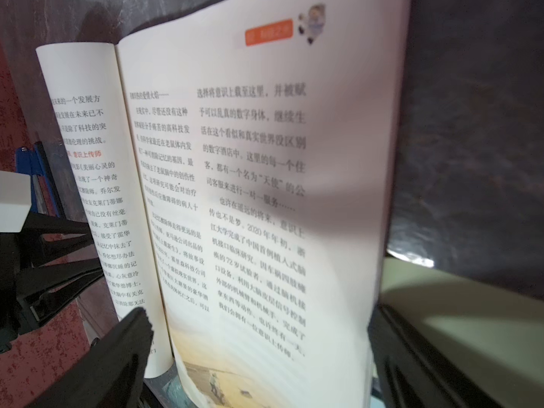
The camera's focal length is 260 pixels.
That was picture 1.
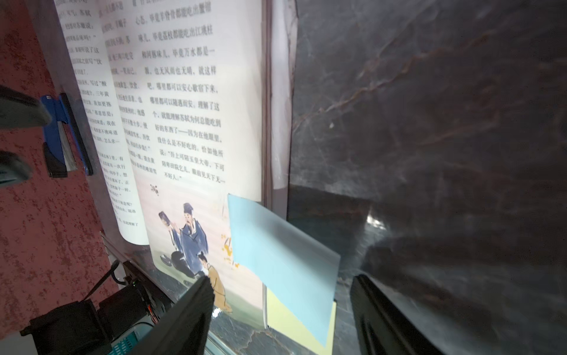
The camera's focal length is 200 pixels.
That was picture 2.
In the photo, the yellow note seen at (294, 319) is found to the right of the gripper.
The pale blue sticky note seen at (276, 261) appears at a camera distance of 12.9 centimetres.
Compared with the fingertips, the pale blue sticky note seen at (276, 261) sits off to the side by 0.3 centimetres left.
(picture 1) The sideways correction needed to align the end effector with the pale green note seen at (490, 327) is 6.9 centimetres right.
